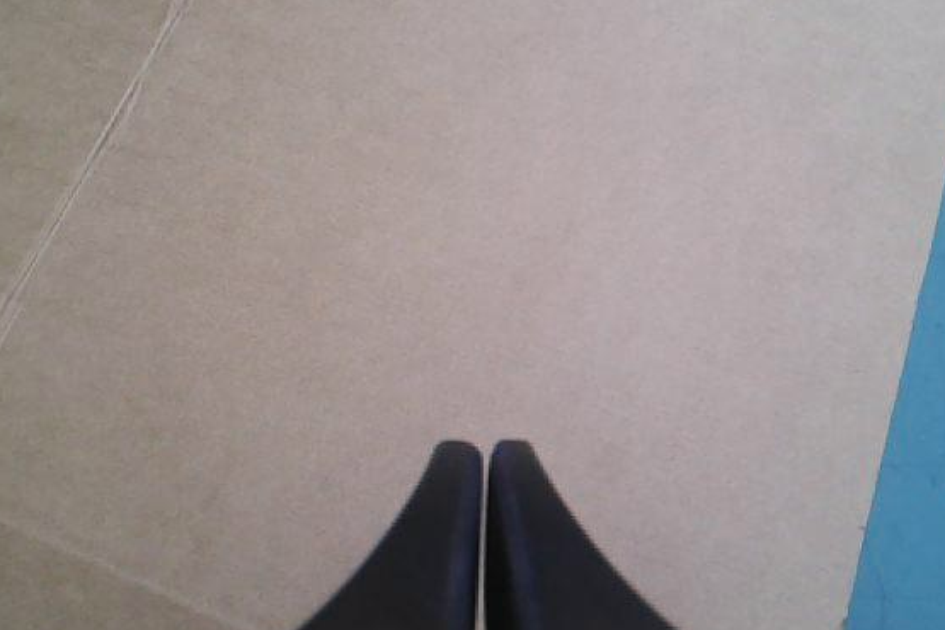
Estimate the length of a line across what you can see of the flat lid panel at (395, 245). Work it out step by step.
True span: about 28.0 cm
Opposite edges: (77, 201), (910, 317)
Apparent span = sqrt((910 - 77)^2 + (317 - 201)^2) = 841 px
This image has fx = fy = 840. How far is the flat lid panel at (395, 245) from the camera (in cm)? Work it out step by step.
Depth = focal length * true span / apparent span = 840 * 28.0 / 841 = 28.0 cm
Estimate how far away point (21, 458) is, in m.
0.270
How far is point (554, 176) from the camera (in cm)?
28.6
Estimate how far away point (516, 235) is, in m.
0.280
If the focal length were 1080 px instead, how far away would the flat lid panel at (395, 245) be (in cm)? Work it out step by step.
Depth = focal length * true span / apparent span = 1080 * 28.0 / 841 = 36.0 cm
